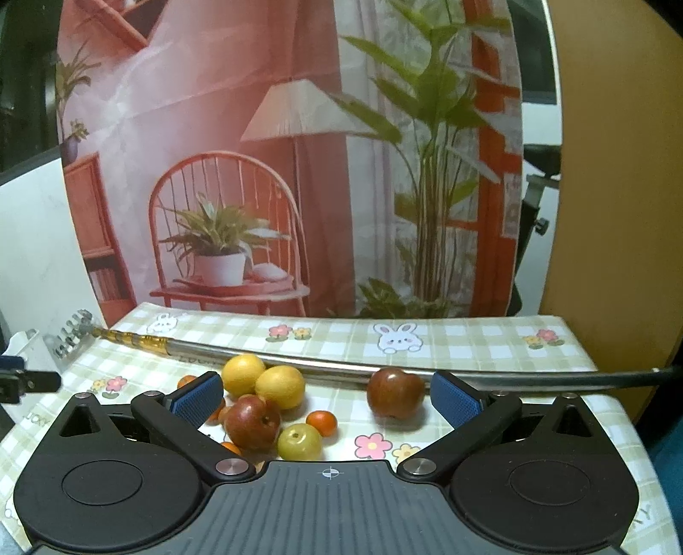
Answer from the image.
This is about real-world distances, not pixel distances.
Operator: Distance from pixel x=224, y=340 to pixel x=126, y=376? Use a full sentence.
Robot: Going straight from pixel x=126, y=376 to pixel x=224, y=340 covers 18.9 cm.
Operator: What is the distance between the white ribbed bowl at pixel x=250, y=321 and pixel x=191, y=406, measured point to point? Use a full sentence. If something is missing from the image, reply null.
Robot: null
Operator: Estimate the distance from the camera to pixel x=524, y=418. Use a full sentence.
Robot: The picture puts pixel x=524, y=418 at a depth of 7.4 cm.
Operator: Point to the pole. If something is missing from the image, reply null.
Robot: x=325, y=365
Operator: Depth to the fruits at pixel x=265, y=401, please. Use a full sentence. If something is missing from the image, reply null.
Robot: Relative to the camera, the fruits at pixel x=265, y=401 sit at a depth of 32.9 cm.
